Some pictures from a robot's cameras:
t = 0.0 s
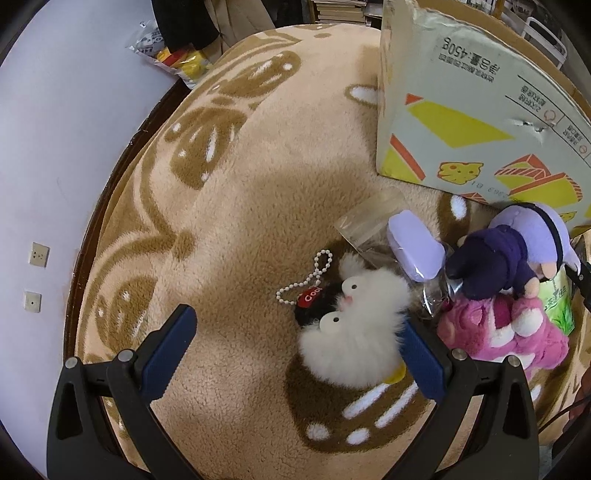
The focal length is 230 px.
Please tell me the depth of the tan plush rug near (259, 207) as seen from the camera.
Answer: About 154 millimeters from the camera.
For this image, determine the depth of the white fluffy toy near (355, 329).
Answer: The depth is 84 millimeters.
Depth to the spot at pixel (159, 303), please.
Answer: Looks like 145 millimeters.
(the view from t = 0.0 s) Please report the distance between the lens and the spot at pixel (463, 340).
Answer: It's 84 millimeters away.
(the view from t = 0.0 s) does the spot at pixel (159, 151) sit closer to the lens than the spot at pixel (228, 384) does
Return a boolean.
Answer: False
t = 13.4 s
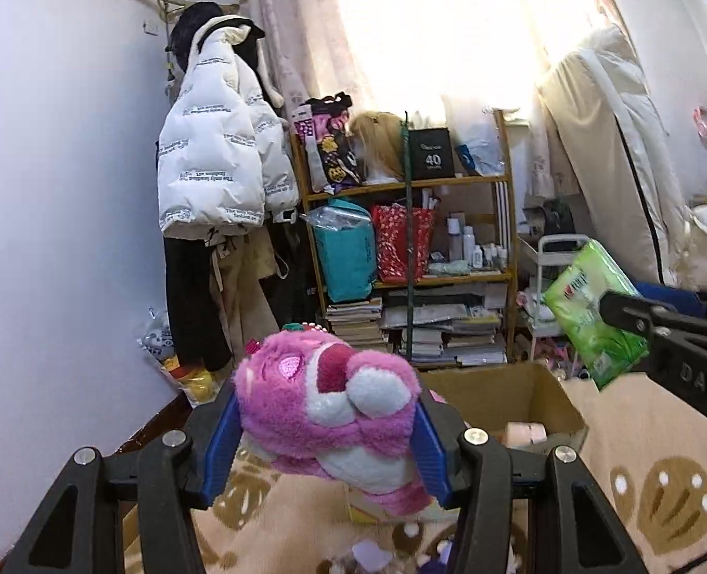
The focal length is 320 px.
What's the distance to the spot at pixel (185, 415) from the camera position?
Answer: Close to 1134 millimeters.
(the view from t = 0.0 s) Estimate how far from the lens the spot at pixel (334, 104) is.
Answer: About 167 millimeters from the camera.
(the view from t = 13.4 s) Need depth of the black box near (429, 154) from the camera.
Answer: Somewhere near 944 millimeters.
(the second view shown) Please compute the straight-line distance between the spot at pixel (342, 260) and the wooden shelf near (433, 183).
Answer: Roughly 383 millimeters.
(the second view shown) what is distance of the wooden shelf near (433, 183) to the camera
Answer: Somewhere near 956 millimeters.
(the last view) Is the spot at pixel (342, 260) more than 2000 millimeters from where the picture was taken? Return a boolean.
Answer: False
